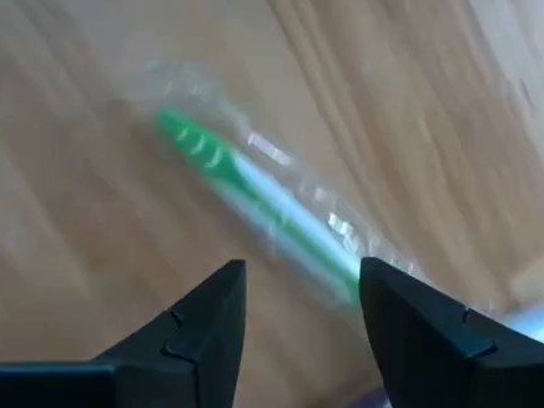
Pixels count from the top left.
Prompt: Pick the nearer of the point at [122, 306] and the point at [367, 272].
Response: The point at [367, 272]

Prompt: Which is the more distant of the point at [352, 311] and the point at [65, 247]?
Response: The point at [352, 311]

Prompt: i need the depth for the point at [151, 23]
Answer in inches.
Response: 4.5 inches

Prompt: How far from the camera would you say the point at [212, 139] is, in inches?
Response: 4.7 inches

Prompt: I'd like the distance from the camera to the point at [426, 306]. Answer in inches.
Response: 3.0 inches

Prompt: What is the true 3D distance from the point at [65, 247] to the point at [122, 306], in inches?
Response: 1.0 inches

Prompt: So how far is the point at [352, 311] from the point at [212, 139], in inches?
Response: 2.9 inches

Prompt: How much is the distance from the point at [367, 272] to the point at [426, 306], in inches?
Response: 1.0 inches

